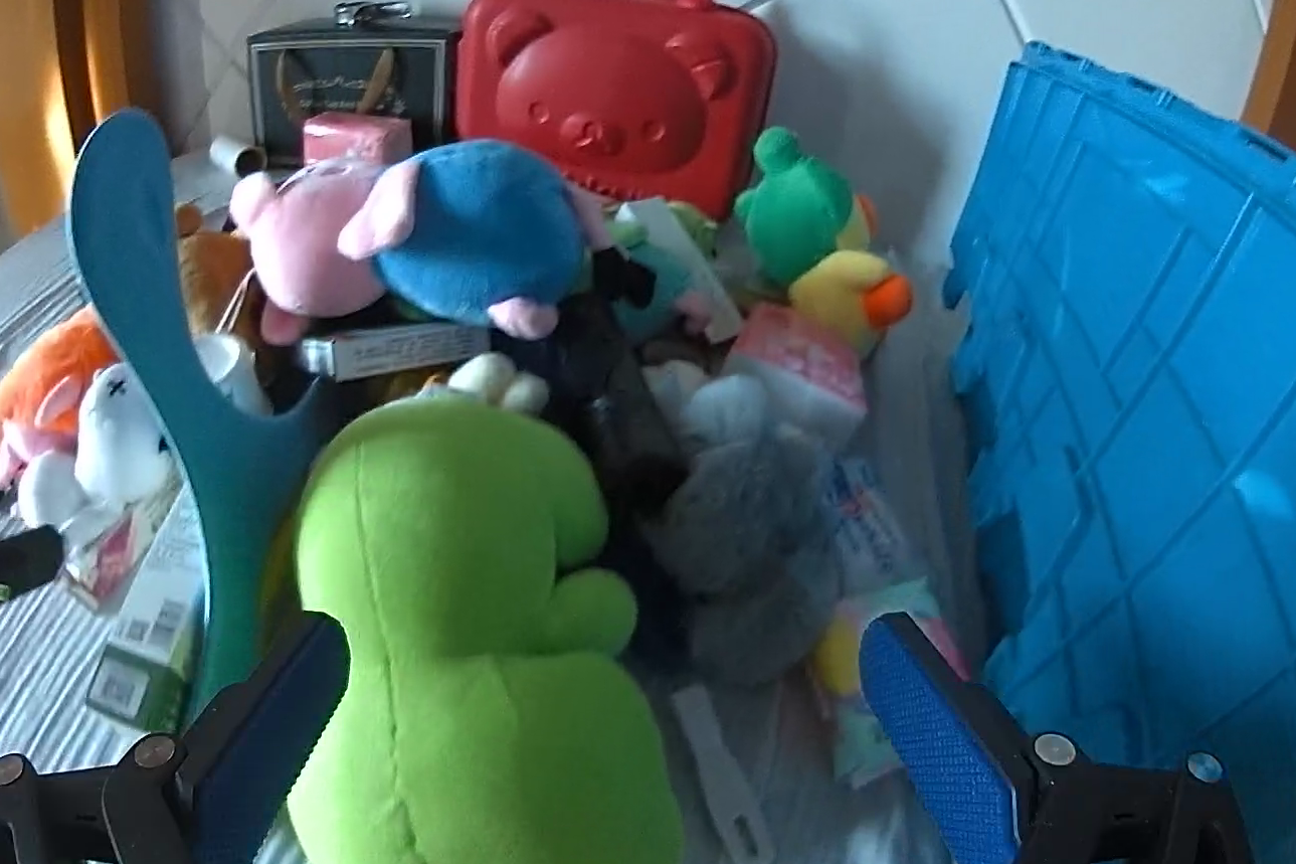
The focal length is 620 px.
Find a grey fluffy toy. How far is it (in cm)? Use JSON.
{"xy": [743, 536], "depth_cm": 24.7}
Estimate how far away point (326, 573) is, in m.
0.179
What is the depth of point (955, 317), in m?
0.565
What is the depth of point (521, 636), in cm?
18.8
